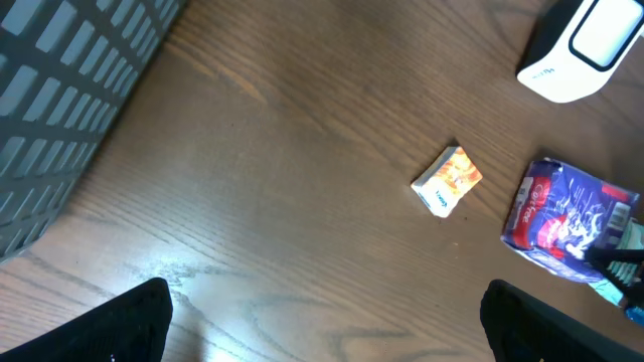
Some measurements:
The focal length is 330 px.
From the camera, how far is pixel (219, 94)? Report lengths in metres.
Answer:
Pixel (219, 94) lies at roughly 0.353 m from the camera.
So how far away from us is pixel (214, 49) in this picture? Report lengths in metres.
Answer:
The depth of pixel (214, 49) is 0.351 m.
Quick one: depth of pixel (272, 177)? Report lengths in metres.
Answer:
By my estimate, pixel (272, 177) is 0.369 m from the camera.
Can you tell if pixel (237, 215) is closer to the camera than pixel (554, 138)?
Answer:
yes
